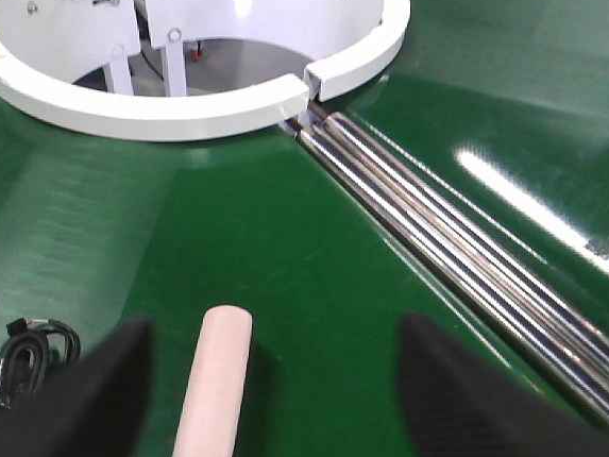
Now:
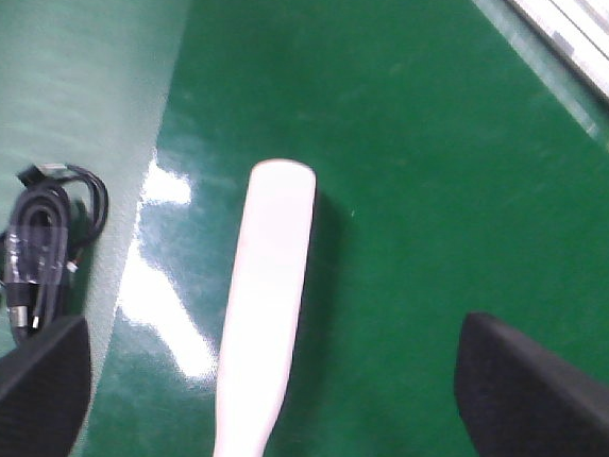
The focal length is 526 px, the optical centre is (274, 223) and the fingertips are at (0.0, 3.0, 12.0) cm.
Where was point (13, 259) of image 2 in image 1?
out of view
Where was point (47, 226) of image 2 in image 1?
[29, 362]
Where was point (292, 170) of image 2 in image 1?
[236, 311]
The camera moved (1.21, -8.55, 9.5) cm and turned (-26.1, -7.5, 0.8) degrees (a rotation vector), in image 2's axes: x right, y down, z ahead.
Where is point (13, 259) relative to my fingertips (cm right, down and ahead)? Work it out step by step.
Match in image 1: out of view, so can't triangulate
Estimated depth ≈ 31.4 cm
Right of the camera ≈ -15.4 cm
Down from the camera ≈ 2.2 cm
Offset = (right, down, depth) - fingertips = (-15.4, 2.2, 31.4) - (0.0, 3.0, 12.0) = (-15.4, -0.8, 19.4) cm
Between the fingers? no
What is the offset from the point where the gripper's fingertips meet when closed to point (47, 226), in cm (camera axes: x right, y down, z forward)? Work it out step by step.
Match in image 1: (29, 362)
Lens distortion: small
With the camera's turn undone = (29, 362) rotated by (26.1, 7.5, -0.8) degrees = (112, 120)
Shift in y = 120 - 226 = -106 px
Pixels from centre = 120 - 223 = -103 px
Depth = (focal length × move down - pixels from centre × move ahead) / shift = (526 × (-8.55) - (-103) × 9.5) / (-106) = (-4497.3 - (-978.5)) / (-106) = -3518.8 / (-106) = 33.2 cm
Right of the camera = (x - centre x) × depth / focal length = (47 - 274) × 33.2 / 526 = -14.3 cm
Down from the camera = (y - centre y) × depth / focal length = (226 - 223) × 33.2 / 526 = 0.2 cm
Offset = (right, down, depth) - fingertips = (-14.3, 0.2, 33.2) - (0.0, 3.0, 12.0) = (-14.3, -2.8, 21.2) cm
Between the fingers? no
